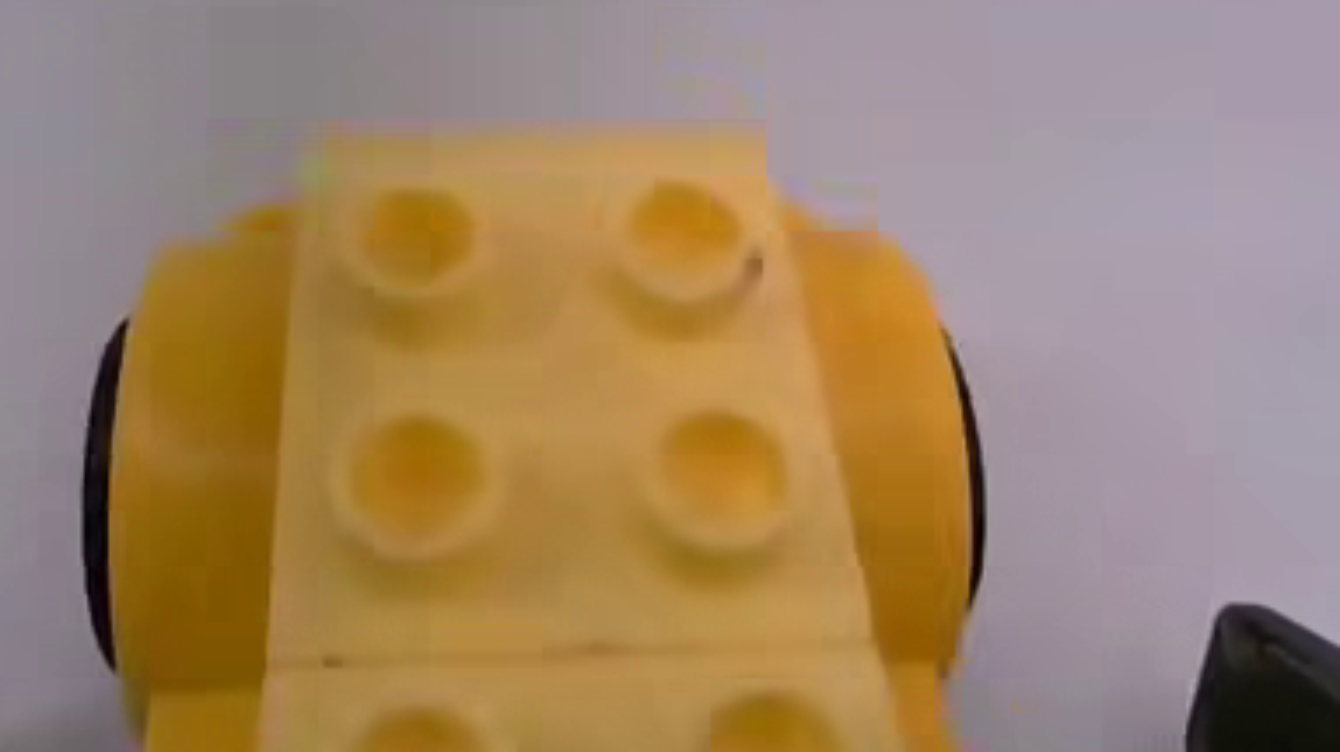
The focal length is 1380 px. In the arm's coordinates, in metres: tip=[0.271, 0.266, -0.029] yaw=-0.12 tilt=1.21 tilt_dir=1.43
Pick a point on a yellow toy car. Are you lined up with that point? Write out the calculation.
Yellow toy car: pixel (565, 561)
Going straight down, the gripper lands at: (556, 694)
Gap right in the image: about 0.000 m
Gap up in the image: about -0.005 m, after correcting for the viewing angle (in raw pixels, the point is above the landing spot)
Image right, in the arm's axes = (cos(yaw), sin(yaw)) = (cos(-0.12), sin(-0.12)) = (0.993, -0.120)
Image up, in the arm's axes = (-sin(yaw), cos(yaw)) = (0.120, 0.993)
Move = gap right * image right + gap up * image up = 0.000 * (0.993, -0.120) + (-0.005) * (0.120, 0.993) = (-0.001, -0.005) m
New position = tip + move = (0.271, 0.266) + (-0.001, -0.005) = (0.270, 0.261) m
Length of the move = sqrt((-0.001)^2 + (-0.005)^2) = 0.005 m
Lined up (within 0.02 m)? 0.005 < 0.02, so yes
